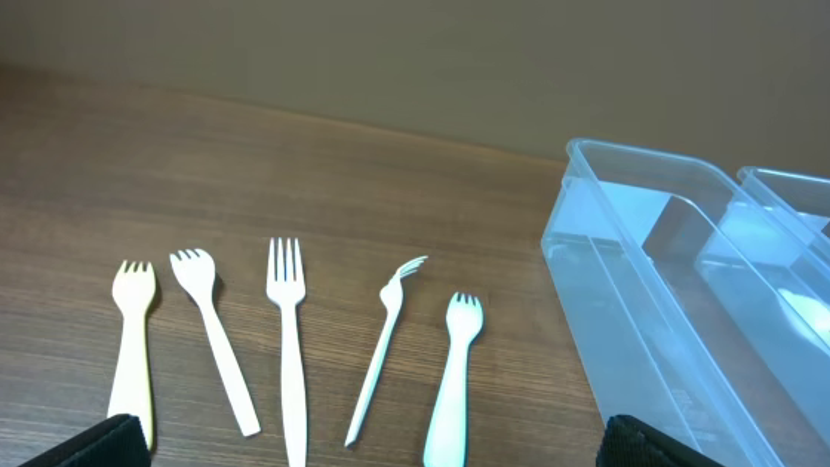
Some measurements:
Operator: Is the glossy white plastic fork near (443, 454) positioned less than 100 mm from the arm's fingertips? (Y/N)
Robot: N
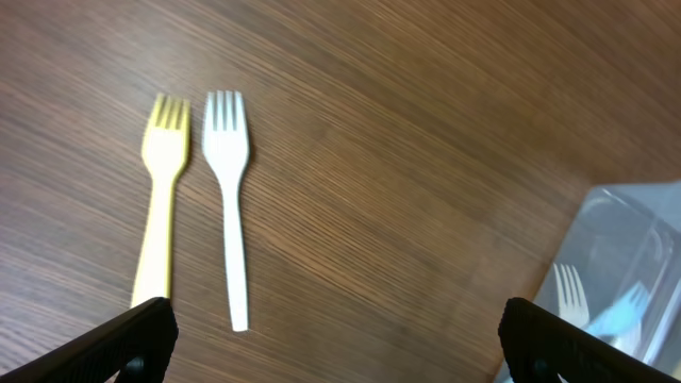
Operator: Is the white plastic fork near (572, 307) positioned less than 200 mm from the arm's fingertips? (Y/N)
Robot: N
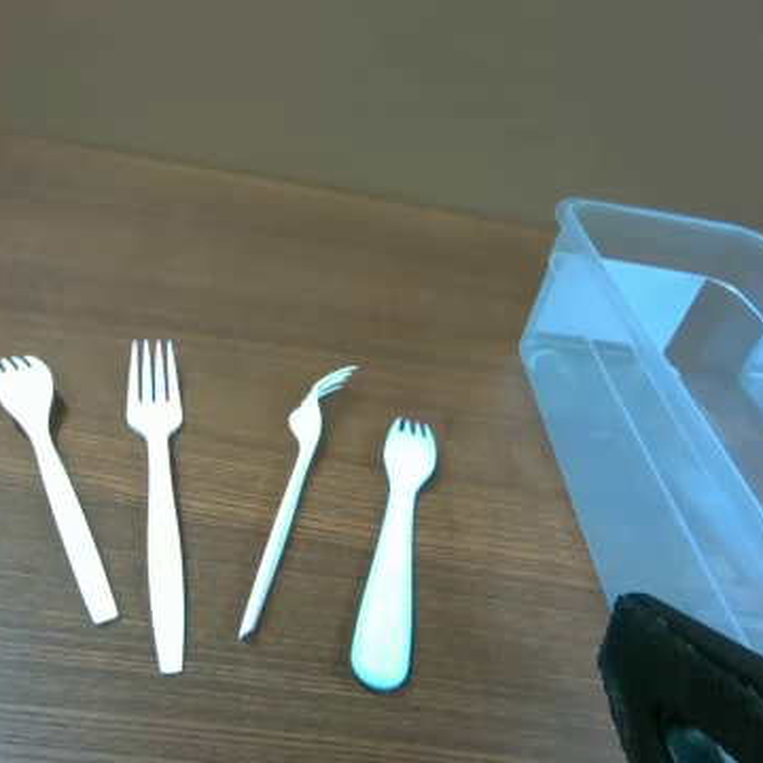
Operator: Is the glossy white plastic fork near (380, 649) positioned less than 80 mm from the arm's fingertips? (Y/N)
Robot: N
